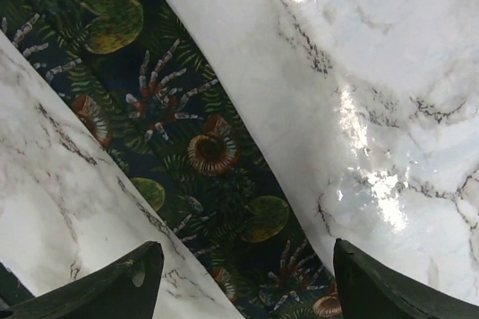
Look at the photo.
[request] In a straight line, how far is the fabric at pixel (115,53) from the fingertips?
a: 15 cm b: 3 cm c: 9 cm d: 5 cm
[reply] c
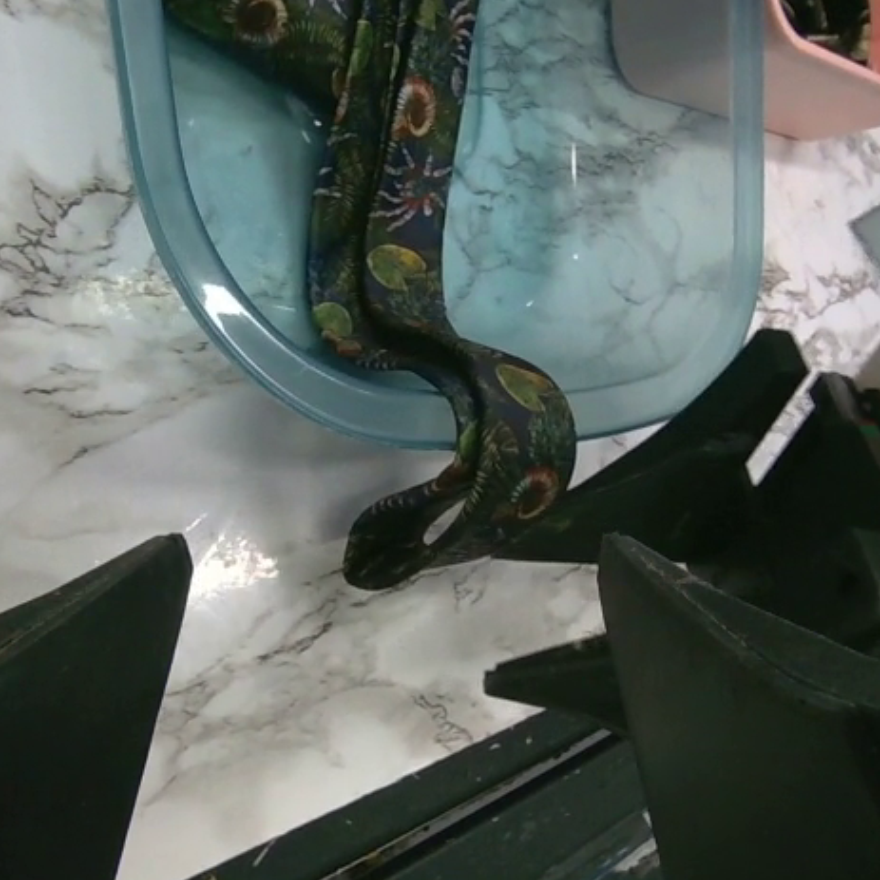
[request] In a straight line, how far is the leaf-patterned cloth at pixel (379,59) from the fingertips?
a: 11 cm b: 18 cm c: 27 cm d: 7 cm
[reply] b
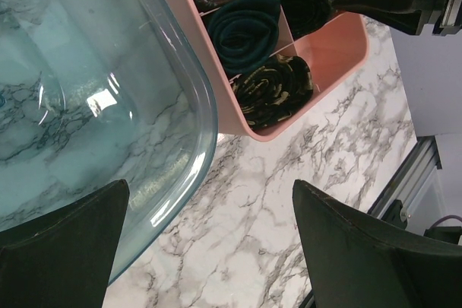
[request] In a straight line, how far is the pink divided tray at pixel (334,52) from the fingertips?
a: 67 cm b: 17 cm c: 33 cm
[reply] c
